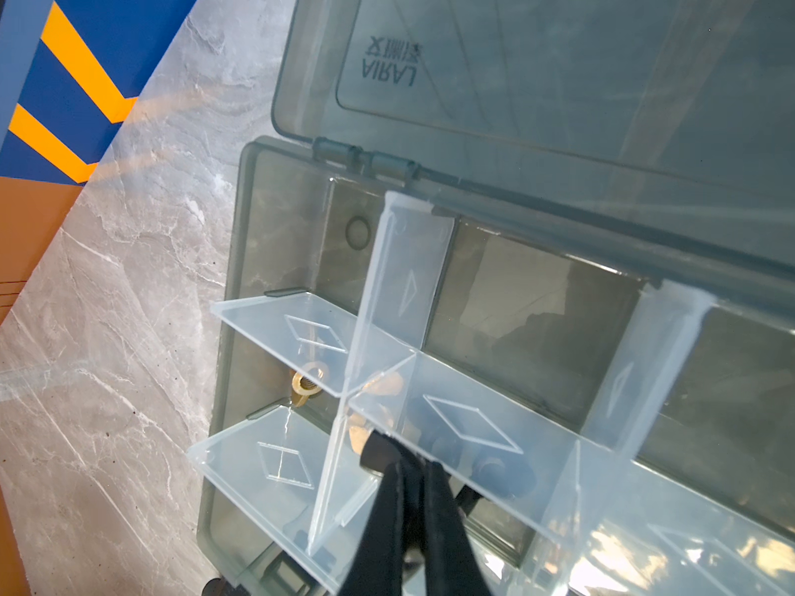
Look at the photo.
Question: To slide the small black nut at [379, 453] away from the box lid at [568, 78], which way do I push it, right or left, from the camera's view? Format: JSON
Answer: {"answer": "left"}

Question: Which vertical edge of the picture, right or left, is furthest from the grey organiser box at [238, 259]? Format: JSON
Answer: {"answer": "right"}

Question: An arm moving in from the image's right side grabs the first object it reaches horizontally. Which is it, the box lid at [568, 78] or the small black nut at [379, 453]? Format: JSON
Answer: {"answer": "the box lid"}

